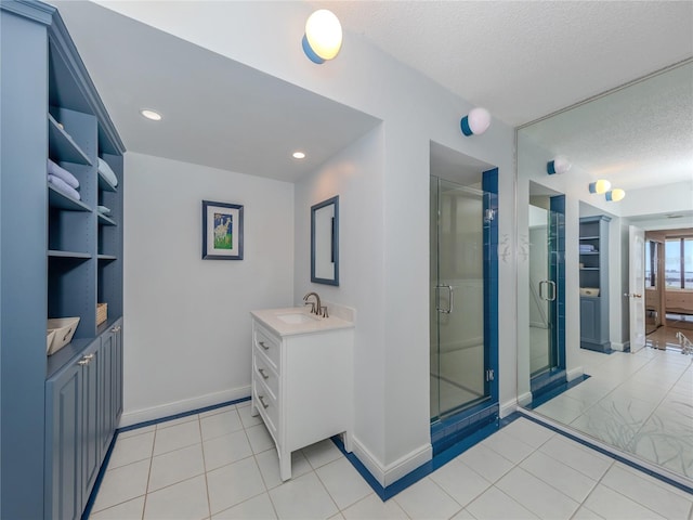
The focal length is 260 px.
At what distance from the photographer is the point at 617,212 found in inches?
94.7

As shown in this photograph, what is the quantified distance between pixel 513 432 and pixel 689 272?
1872mm

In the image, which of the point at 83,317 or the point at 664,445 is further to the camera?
the point at 664,445

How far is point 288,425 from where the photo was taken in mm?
1622

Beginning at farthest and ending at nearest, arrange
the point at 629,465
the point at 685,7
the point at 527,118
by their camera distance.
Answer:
1. the point at 527,118
2. the point at 629,465
3. the point at 685,7

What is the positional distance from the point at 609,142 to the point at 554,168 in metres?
0.40

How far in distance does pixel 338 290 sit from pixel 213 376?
4.95 feet

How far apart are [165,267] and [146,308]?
14.4 inches

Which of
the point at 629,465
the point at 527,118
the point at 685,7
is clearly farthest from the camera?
the point at 527,118

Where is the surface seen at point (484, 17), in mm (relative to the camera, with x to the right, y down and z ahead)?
(721, -1264, 1352)

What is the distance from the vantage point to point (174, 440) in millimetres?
1938

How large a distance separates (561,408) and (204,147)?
3.78m

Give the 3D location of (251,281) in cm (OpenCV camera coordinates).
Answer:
(-97, 22, 264)

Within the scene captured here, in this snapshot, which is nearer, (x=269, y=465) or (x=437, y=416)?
(x=269, y=465)

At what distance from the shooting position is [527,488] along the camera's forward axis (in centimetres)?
154

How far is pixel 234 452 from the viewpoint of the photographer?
71.7 inches

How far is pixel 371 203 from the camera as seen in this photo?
1.70m

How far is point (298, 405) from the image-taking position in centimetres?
166

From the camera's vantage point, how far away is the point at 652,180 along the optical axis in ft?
7.27

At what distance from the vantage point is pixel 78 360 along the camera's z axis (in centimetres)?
121

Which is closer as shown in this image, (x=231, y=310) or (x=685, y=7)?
(x=685, y=7)

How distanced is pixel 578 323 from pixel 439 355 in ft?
4.94

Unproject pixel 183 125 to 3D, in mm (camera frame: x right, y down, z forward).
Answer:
(-1073, -888, 1703)
